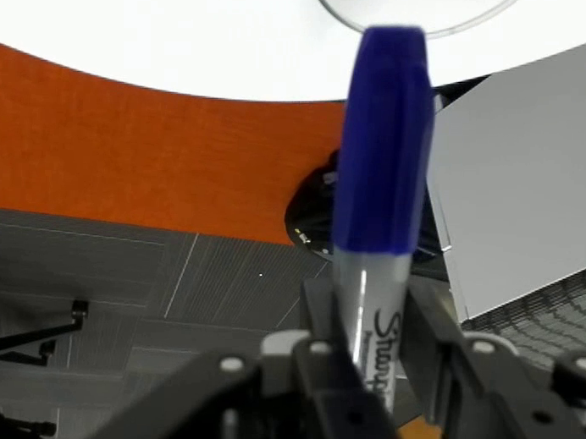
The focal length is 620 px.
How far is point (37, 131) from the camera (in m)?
1.47
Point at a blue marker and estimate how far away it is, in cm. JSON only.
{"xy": [368, 201], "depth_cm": 13.3}
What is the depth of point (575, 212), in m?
1.06
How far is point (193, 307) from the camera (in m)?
2.42
